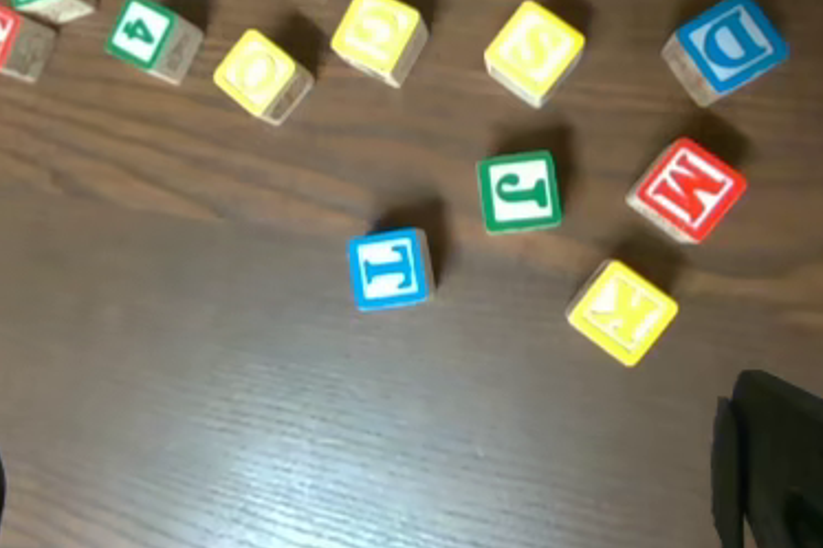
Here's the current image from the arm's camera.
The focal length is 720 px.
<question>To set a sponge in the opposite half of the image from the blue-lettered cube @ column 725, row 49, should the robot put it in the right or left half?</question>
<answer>left</answer>
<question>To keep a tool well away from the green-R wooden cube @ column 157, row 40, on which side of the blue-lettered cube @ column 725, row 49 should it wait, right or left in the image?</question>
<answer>right</answer>
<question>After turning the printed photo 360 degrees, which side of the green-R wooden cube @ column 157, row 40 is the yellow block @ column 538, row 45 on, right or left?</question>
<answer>right</answer>
